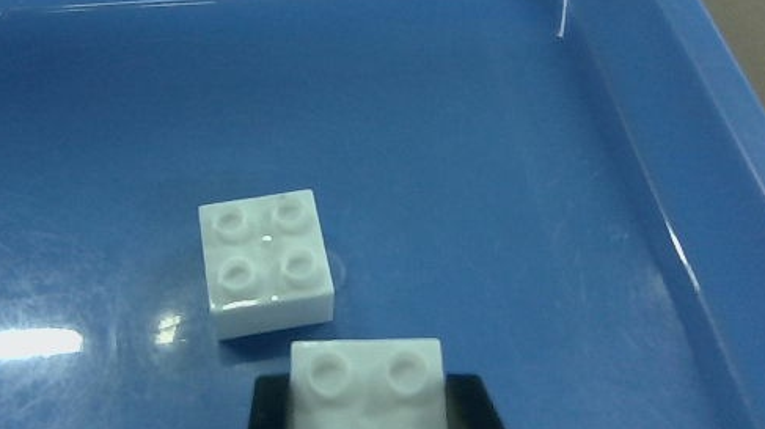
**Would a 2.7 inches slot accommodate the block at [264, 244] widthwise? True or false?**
True

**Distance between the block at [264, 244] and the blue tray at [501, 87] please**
4.3 inches

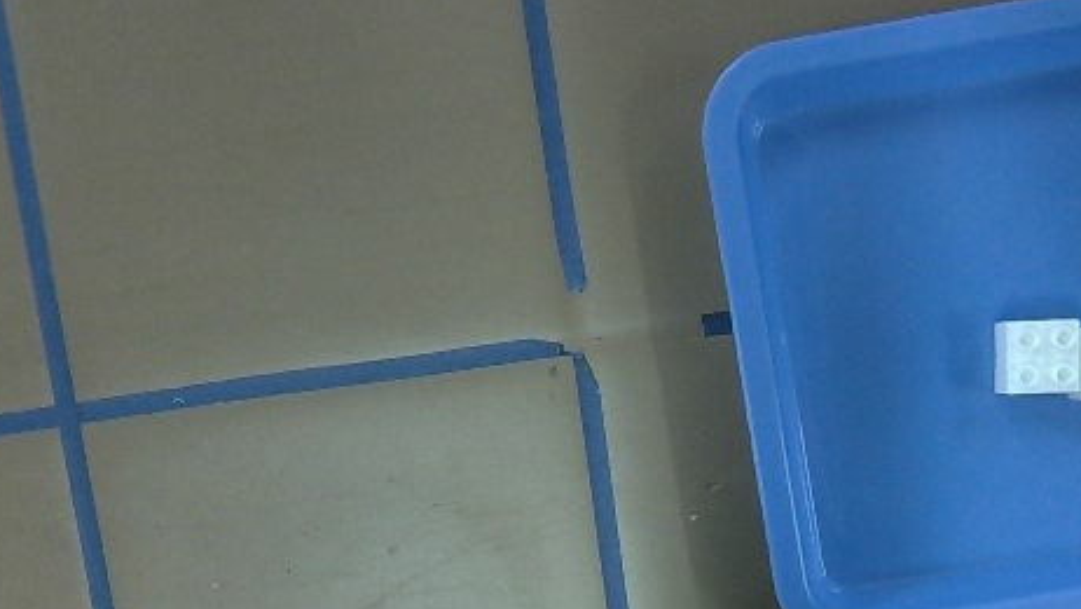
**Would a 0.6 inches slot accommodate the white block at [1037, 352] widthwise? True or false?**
False

